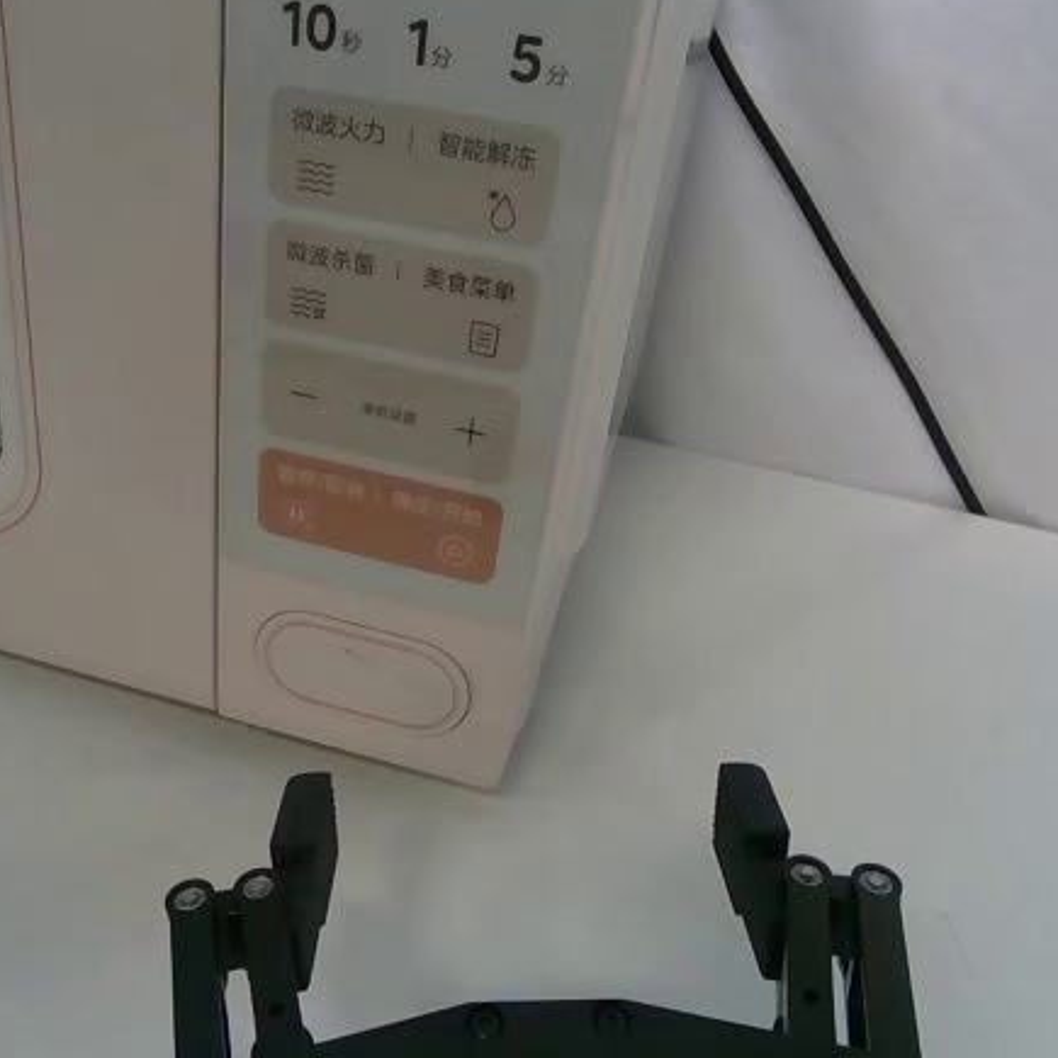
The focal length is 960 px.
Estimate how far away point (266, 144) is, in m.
0.192
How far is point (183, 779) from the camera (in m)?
0.261
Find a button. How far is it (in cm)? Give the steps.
Pixel: (331, 662)
Edges: (259, 643), (468, 700)
Apparent size = √((468 - 259)² + (700 - 643)²) = 217 px
Real size ≈ 5.6 cm
Depth = focal length · real size / apparent size = 960 · 5.6 / 217 = 24.8 cm
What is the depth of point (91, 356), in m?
0.225
